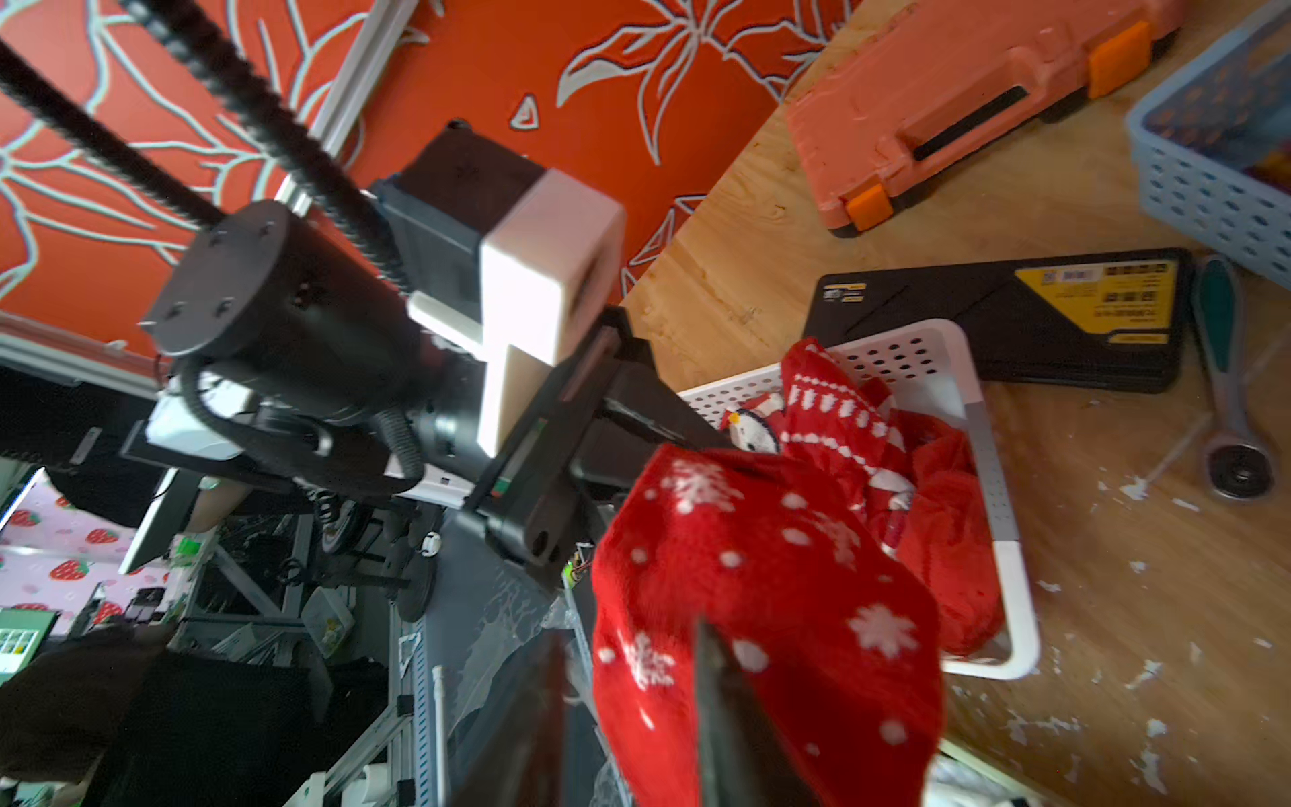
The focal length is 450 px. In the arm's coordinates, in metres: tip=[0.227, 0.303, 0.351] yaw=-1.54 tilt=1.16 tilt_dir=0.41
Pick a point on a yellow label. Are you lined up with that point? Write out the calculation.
Yellow label: pixel (1106, 296)
Where the gripper would land, going straight down: (634, 651)
Error right in the image ≈ 0.165 m
Error up in the image ≈ 0.212 m
Image right, in the arm's axes = (cos(yaw), sin(yaw)) = (cos(-1.54), sin(-1.54)) = (0.031, -1.000)
Image up, in the arm's axes = (-sin(yaw), cos(yaw)) = (1.000, 0.031)
Move = error right * image right + error up * image up = 0.165 * (0.031, -1.000) + 0.212 * (1.000, 0.031) = (0.217, -0.158) m
Goal = tip + move = (0.227, 0.303) + (0.217, -0.158) = (0.444, 0.145) m
Length of the move = sqrt(0.217^2 + (-0.158)^2) = 0.268 m
Lined up (within 0.02 m)? 0.268 >= 0.02, so no
